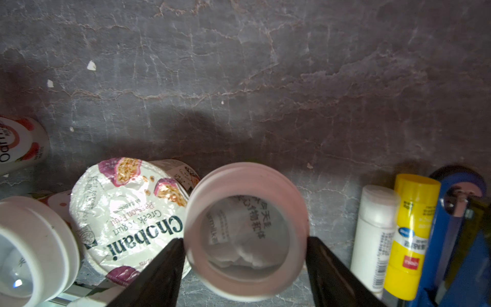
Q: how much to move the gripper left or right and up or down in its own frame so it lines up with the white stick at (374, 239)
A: The alignment correction needed for the white stick at (374, 239) in gripper coordinates is 10.7 cm right and 3.5 cm down.
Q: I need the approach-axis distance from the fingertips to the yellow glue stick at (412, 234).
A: 3.1 cm.
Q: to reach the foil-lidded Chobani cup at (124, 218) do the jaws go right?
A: No.
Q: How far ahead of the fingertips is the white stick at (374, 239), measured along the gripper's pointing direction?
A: That'd be 3.4 cm.
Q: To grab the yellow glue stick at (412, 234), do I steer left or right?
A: From what I can see, right.
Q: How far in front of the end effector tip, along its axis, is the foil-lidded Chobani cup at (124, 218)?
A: Looks like 2.5 cm.
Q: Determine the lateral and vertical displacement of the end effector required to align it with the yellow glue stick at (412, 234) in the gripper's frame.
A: It's 13.2 cm right and 2.6 cm down in the gripper's frame.
